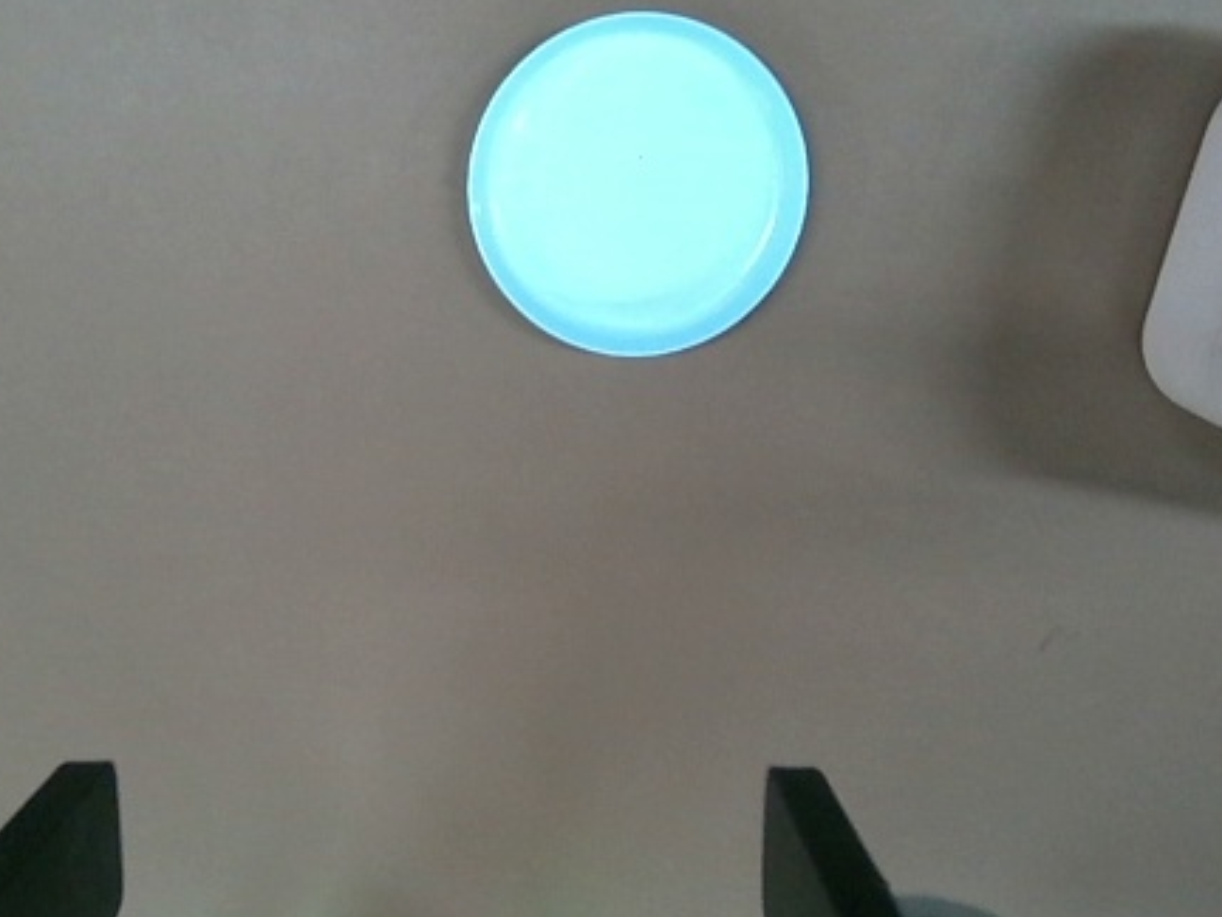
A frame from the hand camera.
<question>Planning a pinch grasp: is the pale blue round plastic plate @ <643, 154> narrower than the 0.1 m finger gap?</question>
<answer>No.</answer>
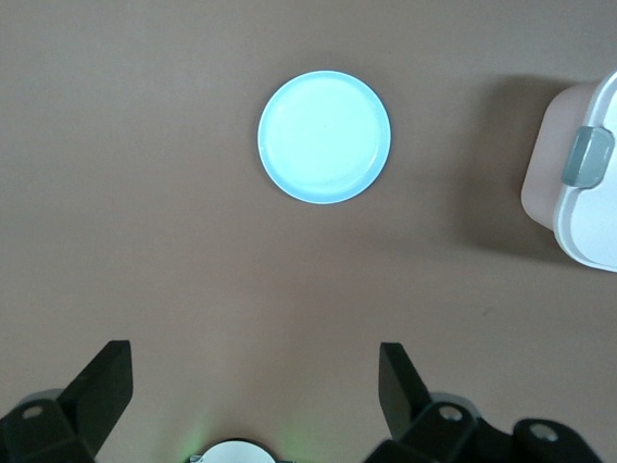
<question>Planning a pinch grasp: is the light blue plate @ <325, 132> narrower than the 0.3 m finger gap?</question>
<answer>Yes.</answer>
